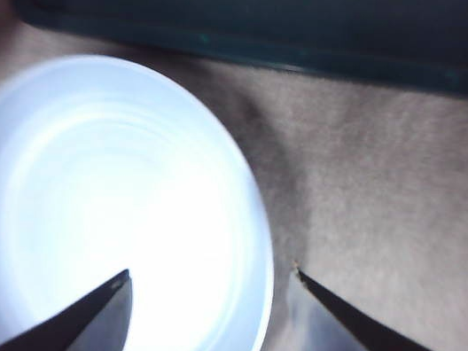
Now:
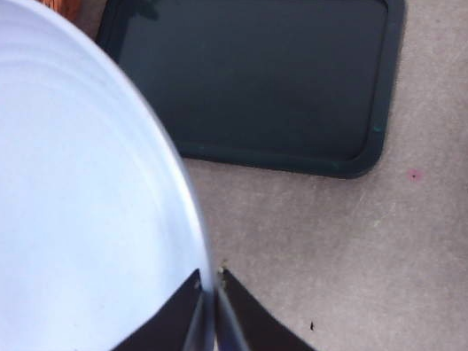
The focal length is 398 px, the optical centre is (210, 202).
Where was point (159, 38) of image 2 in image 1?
out of view
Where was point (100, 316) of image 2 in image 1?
out of view
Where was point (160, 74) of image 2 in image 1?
out of view
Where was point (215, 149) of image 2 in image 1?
[228, 40]
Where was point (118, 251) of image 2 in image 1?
out of view
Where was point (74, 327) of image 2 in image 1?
out of view
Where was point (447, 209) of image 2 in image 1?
out of view
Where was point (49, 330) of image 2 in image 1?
out of view
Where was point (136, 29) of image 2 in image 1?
out of view
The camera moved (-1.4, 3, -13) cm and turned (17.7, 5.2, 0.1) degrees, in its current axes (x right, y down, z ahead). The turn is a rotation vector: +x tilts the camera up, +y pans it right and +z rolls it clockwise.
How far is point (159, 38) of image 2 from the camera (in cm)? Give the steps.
In image 1: out of view, so can't triangulate
Estimated depth ≈ 37.5 cm
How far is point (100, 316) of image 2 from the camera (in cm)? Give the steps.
In image 1: out of view, so can't triangulate
Estimated depth ≈ 17.8 cm
